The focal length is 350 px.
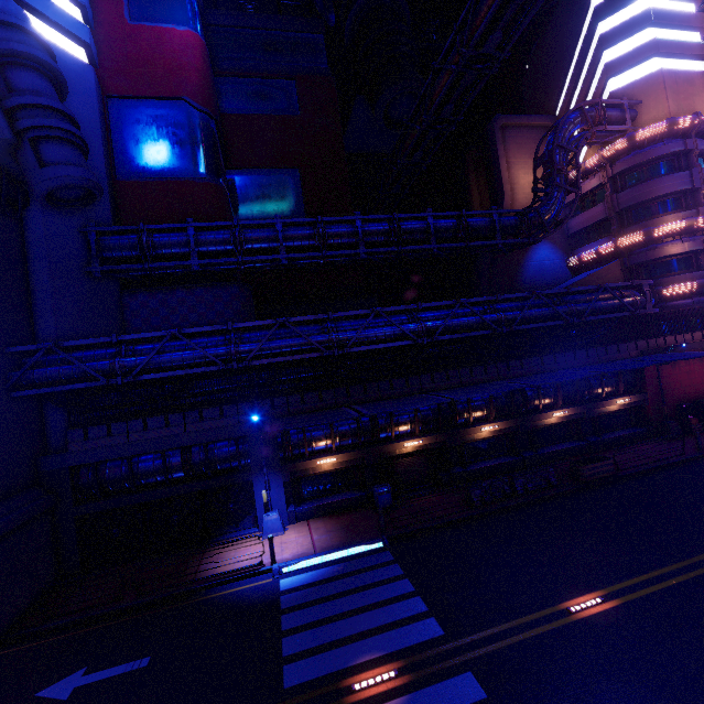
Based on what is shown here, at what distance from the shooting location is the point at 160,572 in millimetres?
15422

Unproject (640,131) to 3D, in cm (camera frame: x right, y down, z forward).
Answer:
(2243, -1711, 2742)

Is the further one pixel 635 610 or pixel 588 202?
pixel 588 202

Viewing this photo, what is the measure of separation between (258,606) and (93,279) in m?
18.2

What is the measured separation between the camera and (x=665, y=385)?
24439mm

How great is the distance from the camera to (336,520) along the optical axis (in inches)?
714

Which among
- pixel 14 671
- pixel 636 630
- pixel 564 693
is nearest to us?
pixel 564 693

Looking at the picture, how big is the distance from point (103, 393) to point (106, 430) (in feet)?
7.56

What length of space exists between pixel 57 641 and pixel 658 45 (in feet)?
167

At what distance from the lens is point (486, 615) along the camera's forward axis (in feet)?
34.6

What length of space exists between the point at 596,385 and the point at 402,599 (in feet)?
65.0

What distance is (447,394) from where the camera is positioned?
1736 centimetres

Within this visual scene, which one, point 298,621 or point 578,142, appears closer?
point 298,621

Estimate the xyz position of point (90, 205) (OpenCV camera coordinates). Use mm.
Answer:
(-12441, -6987, 16812)

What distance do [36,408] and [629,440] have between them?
3441 centimetres

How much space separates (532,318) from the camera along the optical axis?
21.1 m

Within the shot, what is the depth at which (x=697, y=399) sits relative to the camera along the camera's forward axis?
24987 millimetres

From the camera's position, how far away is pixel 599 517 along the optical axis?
598 inches

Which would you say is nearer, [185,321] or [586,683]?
[586,683]

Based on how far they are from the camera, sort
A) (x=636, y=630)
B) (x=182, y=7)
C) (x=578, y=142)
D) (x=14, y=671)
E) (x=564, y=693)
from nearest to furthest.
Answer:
(x=564, y=693), (x=636, y=630), (x=14, y=671), (x=182, y=7), (x=578, y=142)

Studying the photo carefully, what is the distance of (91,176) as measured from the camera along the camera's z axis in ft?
51.4

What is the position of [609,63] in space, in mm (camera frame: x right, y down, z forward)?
(21659, -24229, 29653)

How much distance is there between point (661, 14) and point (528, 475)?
38.0 m
